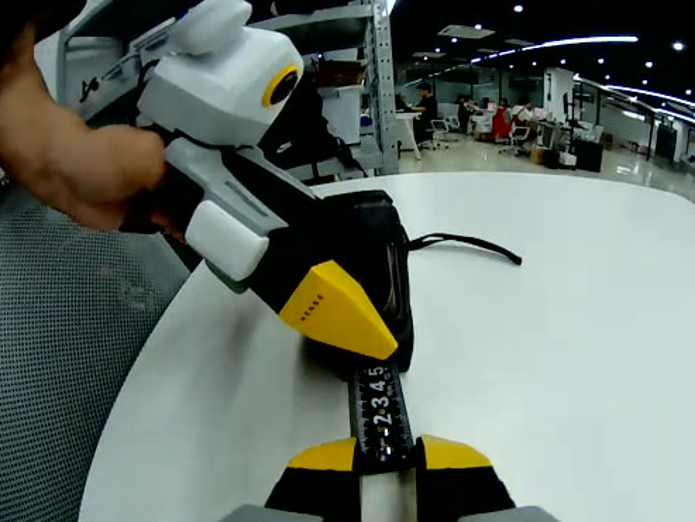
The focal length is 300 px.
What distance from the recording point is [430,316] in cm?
18.9

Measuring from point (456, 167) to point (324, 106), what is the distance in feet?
9.168

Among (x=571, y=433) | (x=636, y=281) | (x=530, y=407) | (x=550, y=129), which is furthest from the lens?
(x=550, y=129)

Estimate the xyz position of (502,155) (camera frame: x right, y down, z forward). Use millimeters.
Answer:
(2302, -1701, 3962)

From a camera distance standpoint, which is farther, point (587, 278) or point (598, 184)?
point (598, 184)

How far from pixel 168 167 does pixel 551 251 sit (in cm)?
30.4

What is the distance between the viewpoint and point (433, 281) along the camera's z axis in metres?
0.224

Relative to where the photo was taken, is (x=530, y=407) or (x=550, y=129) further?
(x=550, y=129)

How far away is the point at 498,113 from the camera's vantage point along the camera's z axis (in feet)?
13.911

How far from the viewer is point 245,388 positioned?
15.9cm

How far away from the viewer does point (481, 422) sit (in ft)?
0.382

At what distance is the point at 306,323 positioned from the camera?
119 millimetres

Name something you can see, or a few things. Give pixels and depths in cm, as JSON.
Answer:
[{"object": "case", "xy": [361, 267], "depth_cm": 14.1}]

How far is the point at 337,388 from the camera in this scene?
0.151m

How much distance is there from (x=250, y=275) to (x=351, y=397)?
75mm

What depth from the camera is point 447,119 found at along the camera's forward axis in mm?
4873

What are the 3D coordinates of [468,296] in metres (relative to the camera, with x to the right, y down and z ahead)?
(0.087, 0.025, 0.200)

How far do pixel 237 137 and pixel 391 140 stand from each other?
0.850 m
